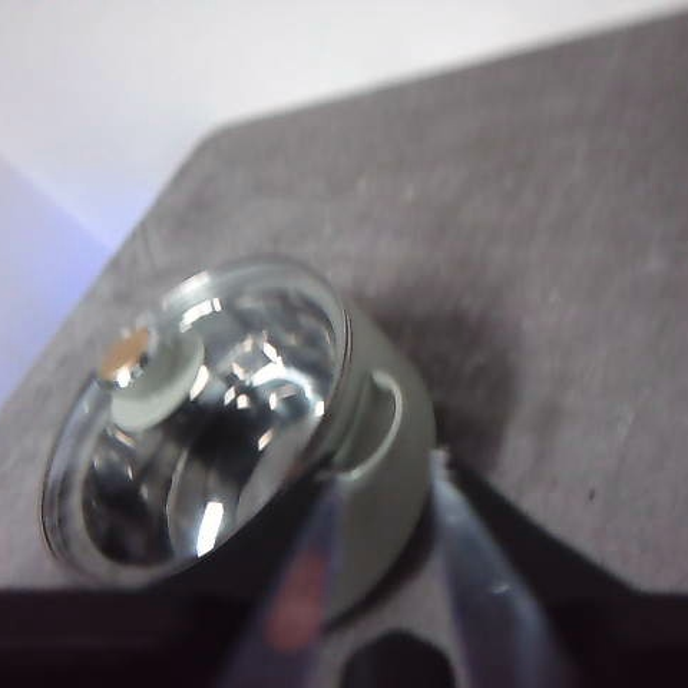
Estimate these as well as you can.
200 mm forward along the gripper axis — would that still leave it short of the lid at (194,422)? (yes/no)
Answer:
yes
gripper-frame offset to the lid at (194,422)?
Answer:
In the end effector's own frame, reaching the lid at (194,422) takes a move of 150 mm left, 168 mm down and 332 mm forward.
